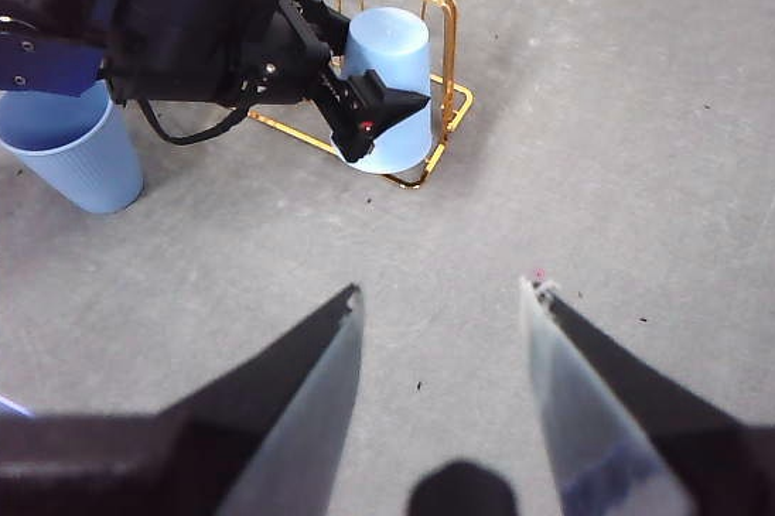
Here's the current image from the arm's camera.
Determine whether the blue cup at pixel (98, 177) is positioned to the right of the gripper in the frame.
no
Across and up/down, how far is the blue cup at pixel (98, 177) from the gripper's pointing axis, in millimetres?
left 266 millimetres, down 103 millimetres
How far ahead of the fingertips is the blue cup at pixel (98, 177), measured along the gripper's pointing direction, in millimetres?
334 millimetres
